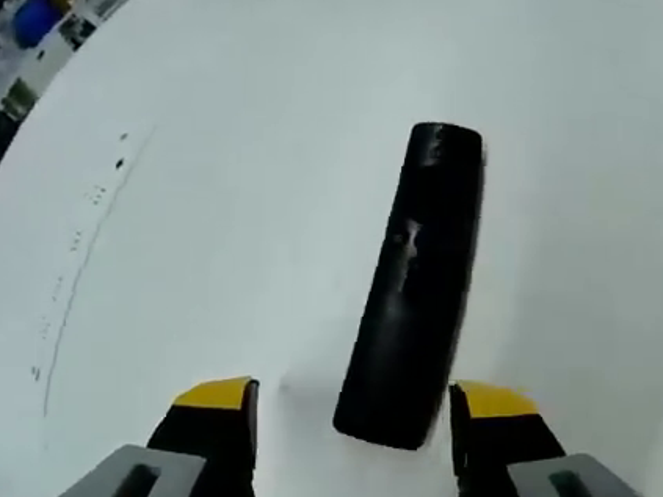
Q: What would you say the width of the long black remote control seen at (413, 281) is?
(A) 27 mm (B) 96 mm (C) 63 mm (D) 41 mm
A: (D) 41 mm
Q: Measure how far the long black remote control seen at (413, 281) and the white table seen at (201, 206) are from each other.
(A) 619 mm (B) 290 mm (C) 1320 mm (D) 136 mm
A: (D) 136 mm
